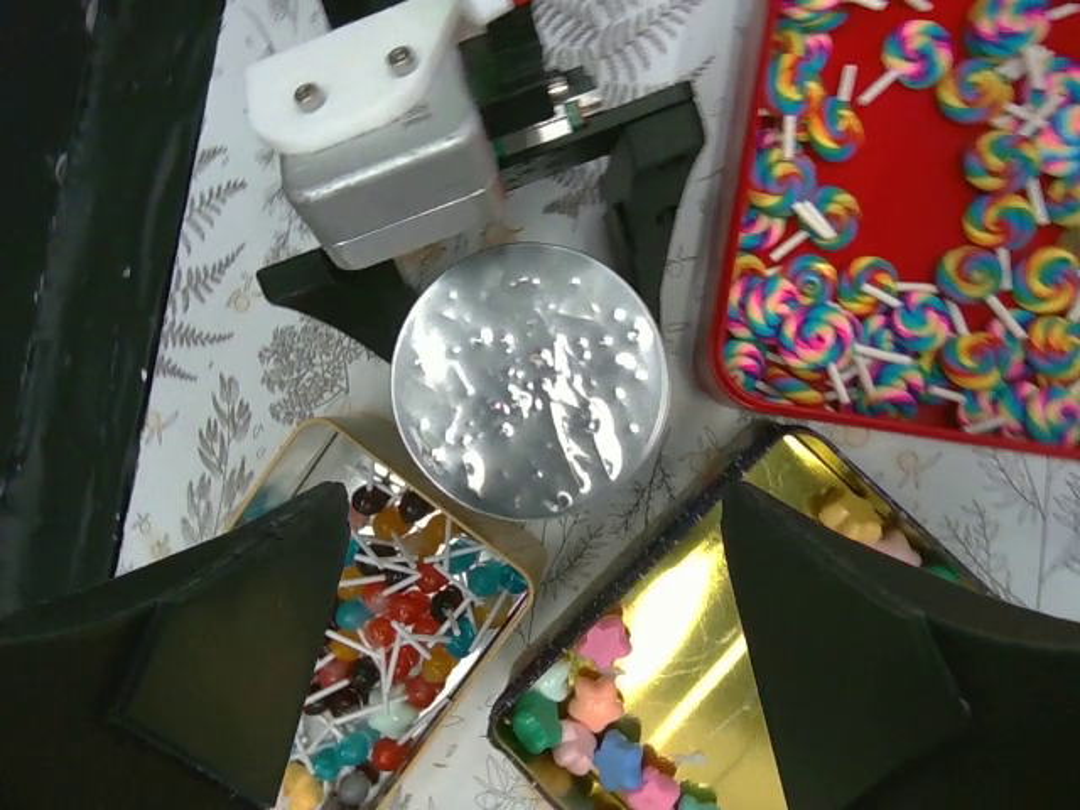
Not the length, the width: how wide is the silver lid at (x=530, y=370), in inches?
3.2
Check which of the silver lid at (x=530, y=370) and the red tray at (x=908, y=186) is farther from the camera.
red tray
